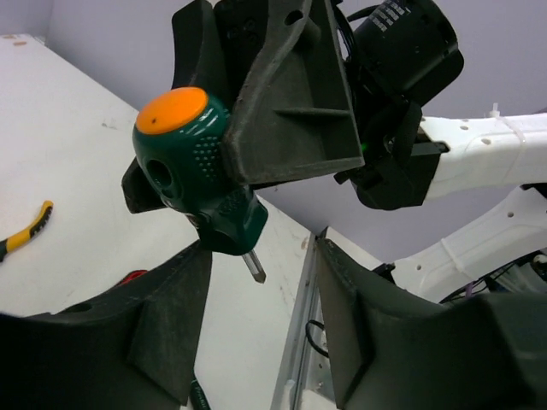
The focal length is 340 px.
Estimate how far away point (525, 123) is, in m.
0.28
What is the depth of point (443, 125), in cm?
27.6
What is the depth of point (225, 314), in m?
0.46
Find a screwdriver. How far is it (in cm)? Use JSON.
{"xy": [179, 130], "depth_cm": 8.3}
